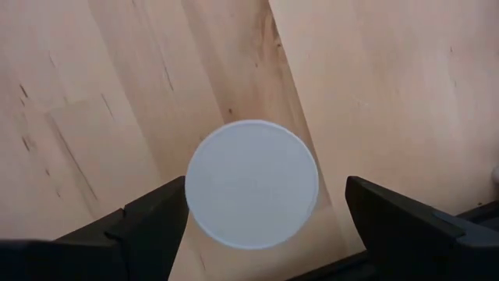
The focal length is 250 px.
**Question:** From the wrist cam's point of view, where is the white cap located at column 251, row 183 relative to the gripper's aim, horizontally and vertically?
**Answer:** 0.4 inches to the left, 0.5 inches up

